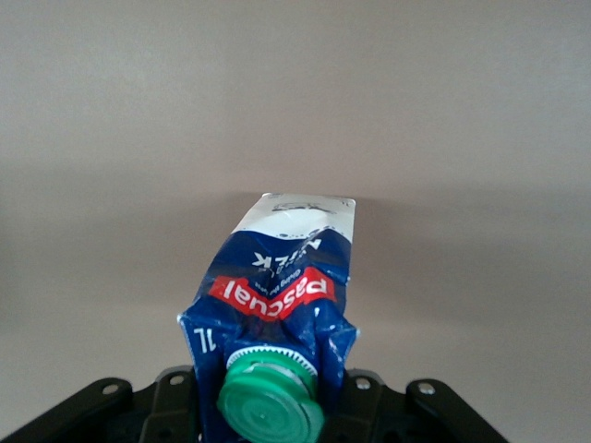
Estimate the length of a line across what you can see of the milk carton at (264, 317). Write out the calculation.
Actual span ≈ 5.0 cm
Edge pixels: (178, 317), (344, 317)
Span in the image = 344 − 178 = 166 px
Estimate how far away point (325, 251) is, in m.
0.145
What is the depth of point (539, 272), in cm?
35.6
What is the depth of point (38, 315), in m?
0.414
